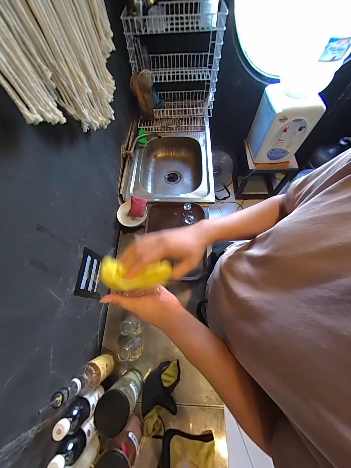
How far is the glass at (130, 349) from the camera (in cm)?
60.4
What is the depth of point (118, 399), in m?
0.47
